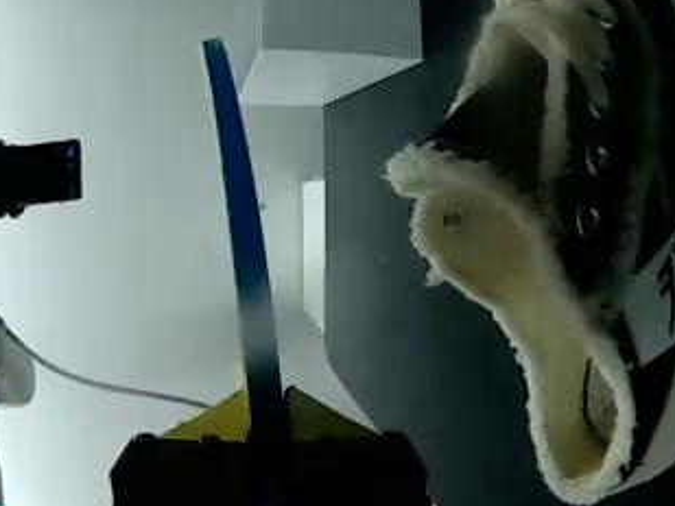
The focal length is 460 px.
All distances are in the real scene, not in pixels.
I'd like to know the distance between pixel [164, 179] and pixel [186, 166].
=> It comes to 8.4 centimetres.
Need depth of the shoe at [617, 254] from the camera.
=> 11.0 centimetres.
What distance separates the shoe at [617, 254] from pixel [162, 40]?
=> Approximately 155.6 centimetres.
Pixel [534, 171] is how far from the camera?
=> About 10.9 centimetres from the camera.
